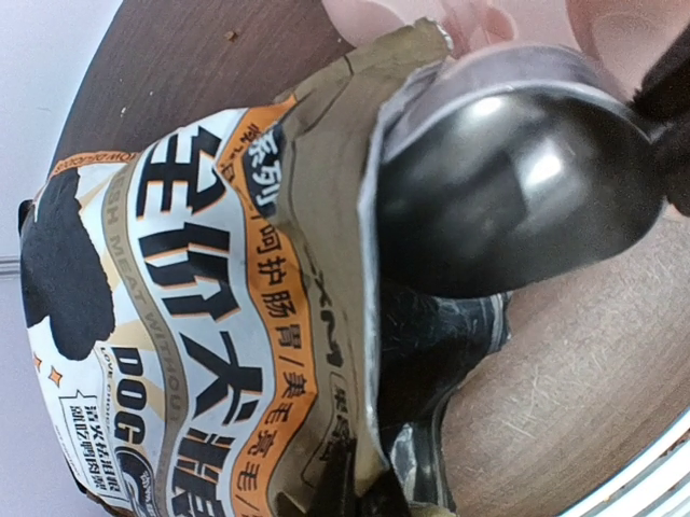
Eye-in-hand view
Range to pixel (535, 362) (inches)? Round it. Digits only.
7
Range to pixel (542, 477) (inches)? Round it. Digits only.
7
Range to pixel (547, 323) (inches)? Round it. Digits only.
7
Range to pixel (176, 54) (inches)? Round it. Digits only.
11
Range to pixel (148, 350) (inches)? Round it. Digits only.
6
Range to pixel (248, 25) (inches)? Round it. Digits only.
10
